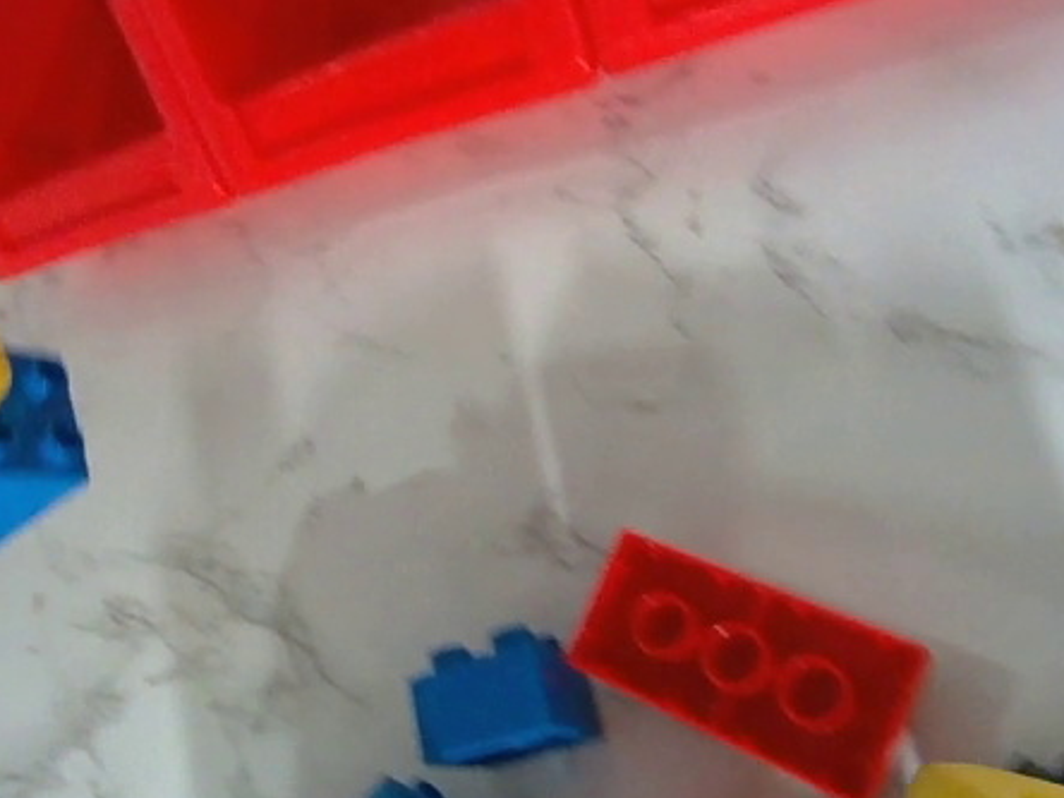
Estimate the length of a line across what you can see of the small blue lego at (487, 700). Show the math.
Real size ~ 3.8 cm
Edge pixels: (415, 720), (584, 675)
Apparent size = sqrt((584 - 415)**2 + (720 - 675)**2) = 175 px
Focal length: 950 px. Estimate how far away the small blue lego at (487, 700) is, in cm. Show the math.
Distance from the camera = focal length * real size / apparent size = 950 * 3.8 / 175 = 20.6 cm
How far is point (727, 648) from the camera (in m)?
0.19
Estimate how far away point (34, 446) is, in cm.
19.5
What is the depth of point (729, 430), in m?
0.22
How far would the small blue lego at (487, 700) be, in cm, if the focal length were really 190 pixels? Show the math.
Distance from the camera = focal length * real size / apparent size = 190 * 3.8 / 175 = 4.1 cm
